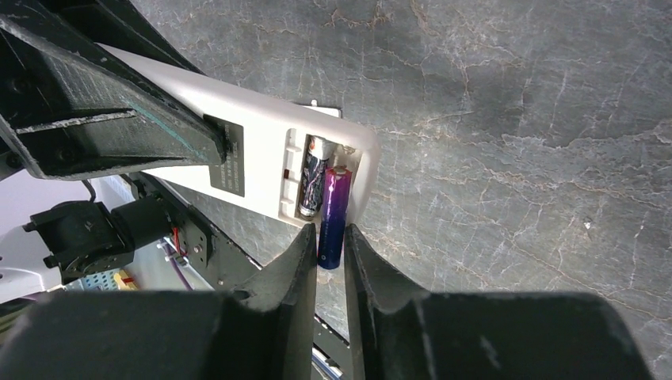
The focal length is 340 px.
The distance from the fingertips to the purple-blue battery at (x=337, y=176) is 32 mm.
